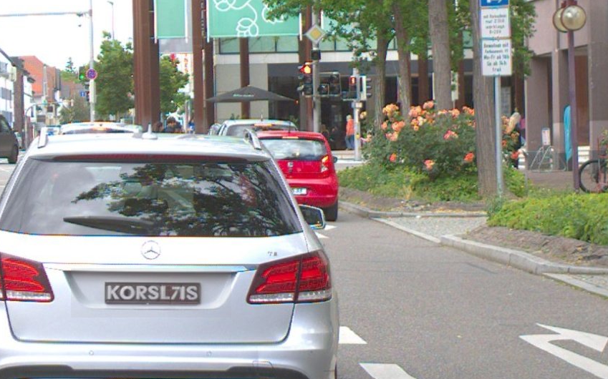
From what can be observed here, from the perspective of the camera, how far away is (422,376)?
15.2m

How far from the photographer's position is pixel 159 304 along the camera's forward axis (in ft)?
35.4

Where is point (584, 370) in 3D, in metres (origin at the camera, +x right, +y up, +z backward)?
(1.78, -1.14, -15.72)

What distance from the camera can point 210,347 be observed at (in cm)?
1077

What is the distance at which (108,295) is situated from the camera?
35.0ft

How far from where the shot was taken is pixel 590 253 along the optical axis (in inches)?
1028

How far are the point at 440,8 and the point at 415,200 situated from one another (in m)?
9.79

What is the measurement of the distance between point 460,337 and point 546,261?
27.2 ft

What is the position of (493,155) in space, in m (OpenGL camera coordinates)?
(3.35, 0.60, -43.84)

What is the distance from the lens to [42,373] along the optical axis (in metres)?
10.7

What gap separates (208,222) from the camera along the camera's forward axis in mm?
11059

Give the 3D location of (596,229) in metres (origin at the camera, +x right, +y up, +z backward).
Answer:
(3.20, -0.44, -27.15)

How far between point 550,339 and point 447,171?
26242 mm

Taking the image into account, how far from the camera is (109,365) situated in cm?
1065

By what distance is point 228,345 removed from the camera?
425 inches

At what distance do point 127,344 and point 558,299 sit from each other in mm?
12046
